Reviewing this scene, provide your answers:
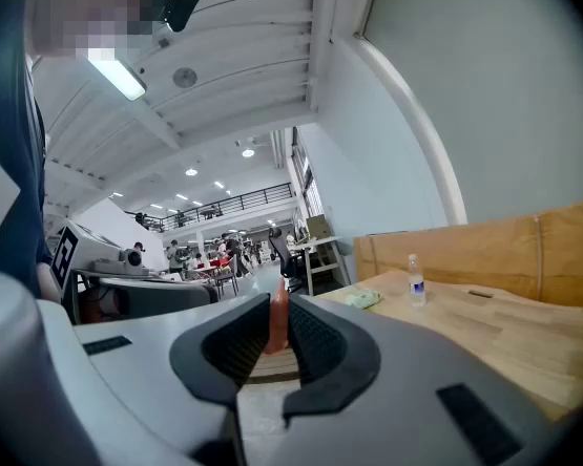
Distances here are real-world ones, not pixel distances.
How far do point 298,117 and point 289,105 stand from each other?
0.262 m

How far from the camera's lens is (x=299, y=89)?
1.686m

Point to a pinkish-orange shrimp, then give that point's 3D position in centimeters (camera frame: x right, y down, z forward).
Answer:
[276,315], at (-0.9, 5.5, 10.1)

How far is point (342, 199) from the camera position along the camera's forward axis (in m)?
2.088

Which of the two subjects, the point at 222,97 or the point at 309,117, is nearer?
the point at 222,97

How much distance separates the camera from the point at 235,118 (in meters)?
1.847

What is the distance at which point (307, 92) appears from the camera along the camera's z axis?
5.571 feet

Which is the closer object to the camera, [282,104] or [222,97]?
[222,97]

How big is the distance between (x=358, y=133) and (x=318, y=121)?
1.153 m

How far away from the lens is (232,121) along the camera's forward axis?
6.054 feet

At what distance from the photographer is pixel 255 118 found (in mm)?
1856

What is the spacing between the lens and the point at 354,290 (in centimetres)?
101.6

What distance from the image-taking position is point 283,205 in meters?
4.532

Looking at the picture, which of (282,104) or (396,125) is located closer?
(396,125)

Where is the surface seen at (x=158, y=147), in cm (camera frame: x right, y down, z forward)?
(-211.0, -131.9, 181.5)

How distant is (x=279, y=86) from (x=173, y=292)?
2410 mm

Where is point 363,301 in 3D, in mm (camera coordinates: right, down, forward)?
(362, 347, 736)

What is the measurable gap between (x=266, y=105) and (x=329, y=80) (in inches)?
38.21
